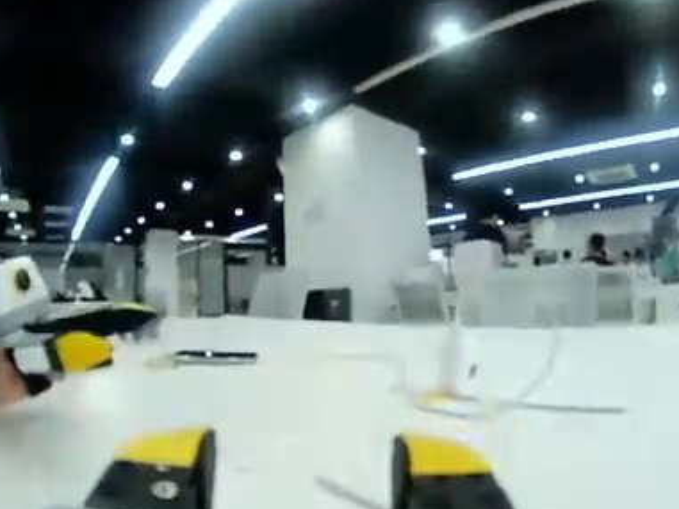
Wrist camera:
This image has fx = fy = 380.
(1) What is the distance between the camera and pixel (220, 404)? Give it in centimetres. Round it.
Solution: about 39 cm
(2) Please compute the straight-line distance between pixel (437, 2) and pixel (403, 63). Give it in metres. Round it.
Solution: about 0.66 m
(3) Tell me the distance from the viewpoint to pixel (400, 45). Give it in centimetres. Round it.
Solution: about 259 cm
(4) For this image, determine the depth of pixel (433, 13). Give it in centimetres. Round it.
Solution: about 222 cm
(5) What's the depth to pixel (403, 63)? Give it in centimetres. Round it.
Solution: about 272 cm
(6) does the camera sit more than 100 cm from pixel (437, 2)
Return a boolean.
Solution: true
